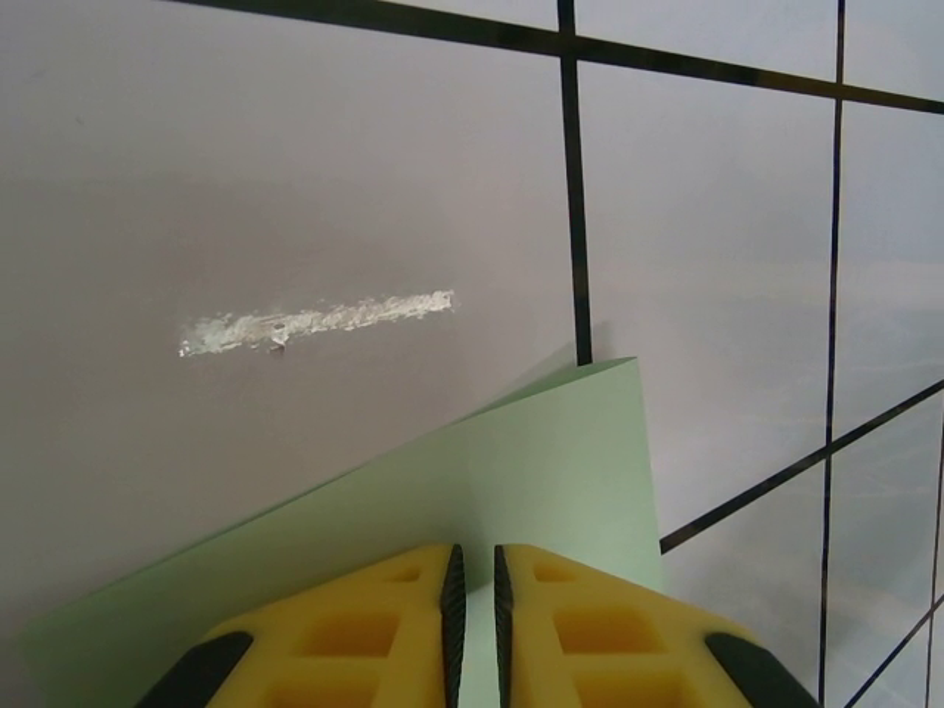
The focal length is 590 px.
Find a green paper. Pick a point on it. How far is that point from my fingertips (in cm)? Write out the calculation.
Where the fingertips would meet: pixel (478, 569), depth ≈ 9.4 cm
Green paper: pixel (546, 468), depth ≈ 10.3 cm
Ahead = object depth - fingertip depth = 10.3 - 9.4 = 0.9 cm
Right of the fingertips ≈ 1.2 cm
Down from the fingertips ≈ -1.5 cm
Distance = √(ahead² + right² + down²) = √(0.9² + 1.2² + (-1.5)²) = 2.1 cm
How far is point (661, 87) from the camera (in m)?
0.112
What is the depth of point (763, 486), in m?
0.151
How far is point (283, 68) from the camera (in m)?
0.072
